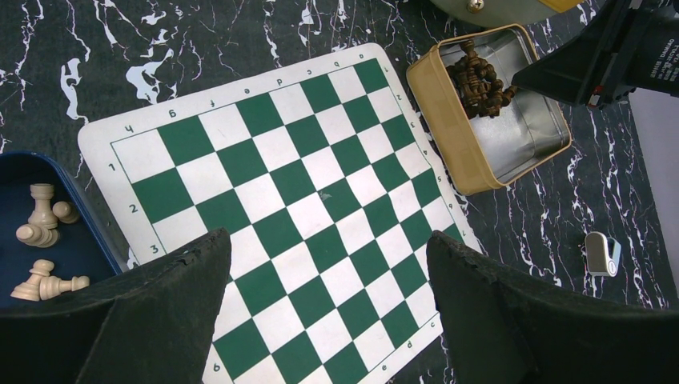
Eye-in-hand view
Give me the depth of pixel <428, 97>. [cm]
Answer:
41.3 cm
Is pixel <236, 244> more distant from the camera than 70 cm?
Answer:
no
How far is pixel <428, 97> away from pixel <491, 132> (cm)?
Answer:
12.6 cm
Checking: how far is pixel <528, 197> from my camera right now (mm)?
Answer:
492 mm
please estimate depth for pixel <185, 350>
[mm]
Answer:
103 mm
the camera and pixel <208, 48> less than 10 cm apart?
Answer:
no
